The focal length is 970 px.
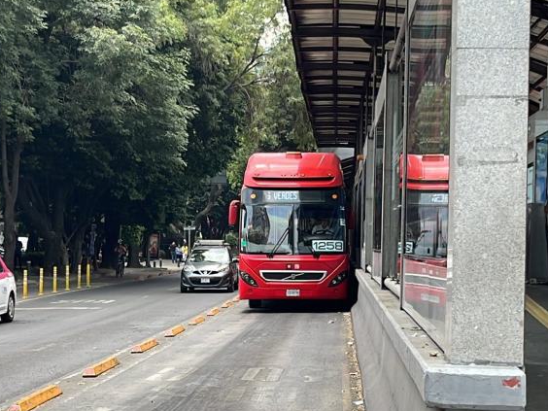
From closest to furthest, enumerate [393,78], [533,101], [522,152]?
1. [522,152]
2. [393,78]
3. [533,101]

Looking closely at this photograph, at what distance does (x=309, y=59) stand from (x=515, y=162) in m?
17.2

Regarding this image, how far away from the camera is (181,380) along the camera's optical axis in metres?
11.6

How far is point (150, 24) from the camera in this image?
33.3 meters

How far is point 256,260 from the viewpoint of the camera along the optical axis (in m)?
22.4

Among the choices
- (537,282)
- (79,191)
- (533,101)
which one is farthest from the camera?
(79,191)

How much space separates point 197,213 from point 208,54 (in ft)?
96.8

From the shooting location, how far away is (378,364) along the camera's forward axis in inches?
359

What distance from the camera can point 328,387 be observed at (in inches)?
441

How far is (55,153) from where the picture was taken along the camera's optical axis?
37.1 meters

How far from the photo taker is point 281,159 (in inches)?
911

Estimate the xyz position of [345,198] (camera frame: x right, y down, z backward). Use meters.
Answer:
(1.70, -0.16, -23.09)

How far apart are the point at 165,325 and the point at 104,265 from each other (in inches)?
1220

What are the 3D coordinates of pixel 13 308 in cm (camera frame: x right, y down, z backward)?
(-556, 220, -2076)

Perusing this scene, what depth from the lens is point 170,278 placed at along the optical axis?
1893 inches

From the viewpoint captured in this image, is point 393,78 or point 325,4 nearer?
point 393,78

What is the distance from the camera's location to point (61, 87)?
33340mm

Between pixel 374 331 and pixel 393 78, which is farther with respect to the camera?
pixel 393 78

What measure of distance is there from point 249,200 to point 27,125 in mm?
12113

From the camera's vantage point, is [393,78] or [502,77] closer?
[502,77]

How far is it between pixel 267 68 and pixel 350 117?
52.5ft

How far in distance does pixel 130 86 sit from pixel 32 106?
356cm

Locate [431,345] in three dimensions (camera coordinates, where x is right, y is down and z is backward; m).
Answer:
(1.00, 0.88, -6.13)
